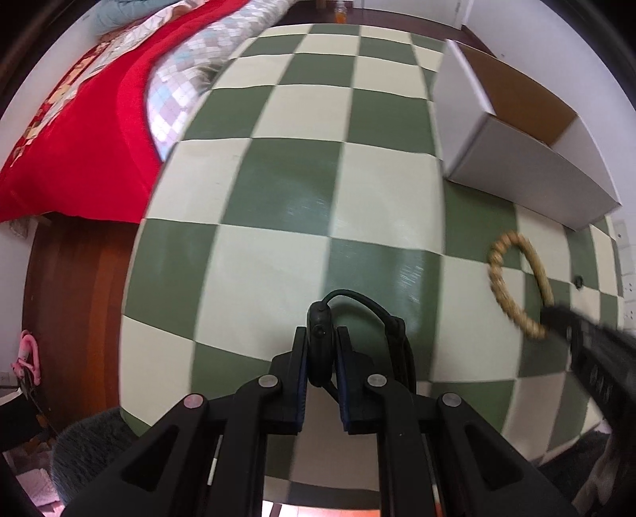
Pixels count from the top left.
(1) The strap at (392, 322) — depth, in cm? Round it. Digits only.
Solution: 12
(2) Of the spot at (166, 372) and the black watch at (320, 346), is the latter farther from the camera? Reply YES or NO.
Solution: NO.
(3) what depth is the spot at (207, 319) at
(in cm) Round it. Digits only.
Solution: 14
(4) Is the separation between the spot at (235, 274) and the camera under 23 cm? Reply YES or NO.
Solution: YES.
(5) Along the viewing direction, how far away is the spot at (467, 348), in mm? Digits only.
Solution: 129
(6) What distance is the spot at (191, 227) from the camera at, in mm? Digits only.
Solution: 156
